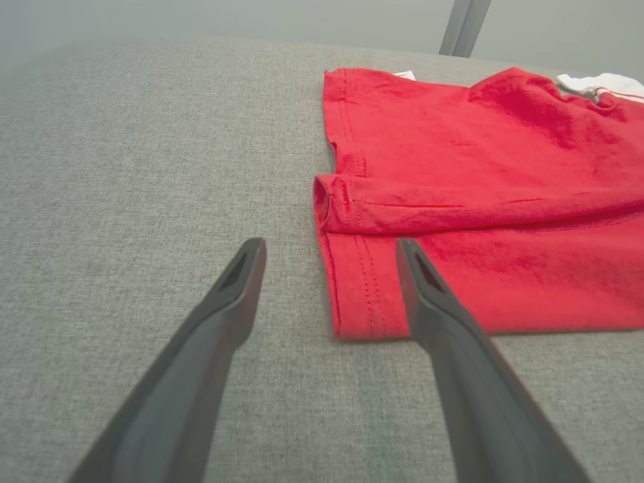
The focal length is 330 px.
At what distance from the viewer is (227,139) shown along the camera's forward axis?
208 mm

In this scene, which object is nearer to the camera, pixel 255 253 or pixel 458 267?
pixel 255 253

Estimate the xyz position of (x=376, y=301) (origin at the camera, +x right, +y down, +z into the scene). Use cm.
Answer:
(2.3, 2.5, 13.6)

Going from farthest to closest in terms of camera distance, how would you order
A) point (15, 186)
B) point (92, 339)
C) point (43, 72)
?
point (43, 72)
point (15, 186)
point (92, 339)

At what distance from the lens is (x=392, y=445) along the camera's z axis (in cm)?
11.6

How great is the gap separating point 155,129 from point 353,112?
5.34 inches

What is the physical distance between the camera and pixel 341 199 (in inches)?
6.14

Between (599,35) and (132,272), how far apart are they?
0.933 meters

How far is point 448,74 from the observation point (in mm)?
307

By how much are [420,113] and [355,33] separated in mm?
488

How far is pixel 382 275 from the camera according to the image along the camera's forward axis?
0.469 ft

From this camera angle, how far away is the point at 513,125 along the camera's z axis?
239 mm

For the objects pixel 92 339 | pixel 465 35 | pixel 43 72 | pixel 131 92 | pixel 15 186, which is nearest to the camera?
pixel 92 339

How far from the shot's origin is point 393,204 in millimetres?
163

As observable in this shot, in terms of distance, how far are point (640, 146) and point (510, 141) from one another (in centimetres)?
8.8

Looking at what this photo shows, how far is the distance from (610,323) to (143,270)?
21.3cm

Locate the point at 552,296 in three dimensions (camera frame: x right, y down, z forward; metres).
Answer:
(0.105, 0.025, 0.147)

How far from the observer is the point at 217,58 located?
0.969ft

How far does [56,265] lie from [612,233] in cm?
27.9

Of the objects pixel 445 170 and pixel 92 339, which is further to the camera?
pixel 445 170

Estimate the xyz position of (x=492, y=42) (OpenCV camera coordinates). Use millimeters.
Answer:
(353, -411, 646)

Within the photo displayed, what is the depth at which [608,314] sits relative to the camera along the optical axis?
145mm

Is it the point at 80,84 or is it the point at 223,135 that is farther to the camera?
the point at 80,84
